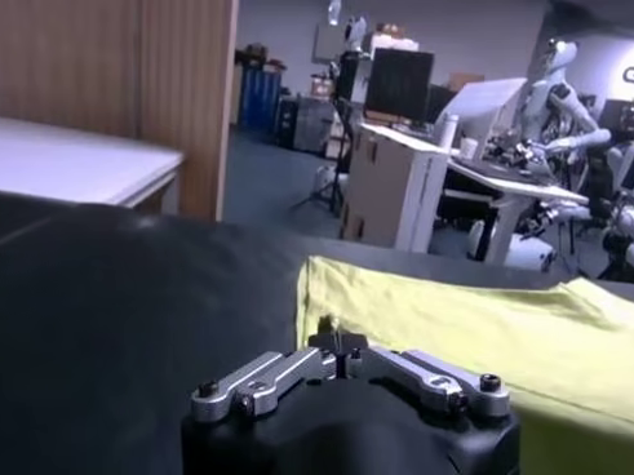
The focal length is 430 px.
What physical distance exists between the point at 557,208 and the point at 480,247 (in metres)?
0.507

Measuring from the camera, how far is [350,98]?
3.230 m

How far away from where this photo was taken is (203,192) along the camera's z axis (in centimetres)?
117.0

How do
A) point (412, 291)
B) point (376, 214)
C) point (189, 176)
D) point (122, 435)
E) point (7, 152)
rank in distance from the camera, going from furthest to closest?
point (376, 214), point (189, 176), point (7, 152), point (412, 291), point (122, 435)

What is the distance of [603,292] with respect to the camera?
62.3cm

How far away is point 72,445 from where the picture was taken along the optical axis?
9.91 inches

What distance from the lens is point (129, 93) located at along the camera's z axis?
1354mm

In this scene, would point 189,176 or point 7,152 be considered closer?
point 7,152

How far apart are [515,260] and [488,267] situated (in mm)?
2458

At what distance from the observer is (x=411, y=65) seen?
86.10 inches

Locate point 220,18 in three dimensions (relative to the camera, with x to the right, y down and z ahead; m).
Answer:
(-0.230, -0.520, 1.006)

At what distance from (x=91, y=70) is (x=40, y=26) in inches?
6.52

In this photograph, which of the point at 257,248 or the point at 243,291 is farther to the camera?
the point at 257,248

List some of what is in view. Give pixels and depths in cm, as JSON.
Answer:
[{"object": "cloth", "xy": [513, 349], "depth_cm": 43.6}]

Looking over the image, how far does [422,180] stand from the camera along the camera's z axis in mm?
1268

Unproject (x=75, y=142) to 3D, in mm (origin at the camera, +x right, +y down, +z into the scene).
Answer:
(-597, -234, 1047)

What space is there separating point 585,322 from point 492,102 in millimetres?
2225

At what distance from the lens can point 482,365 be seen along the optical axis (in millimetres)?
398
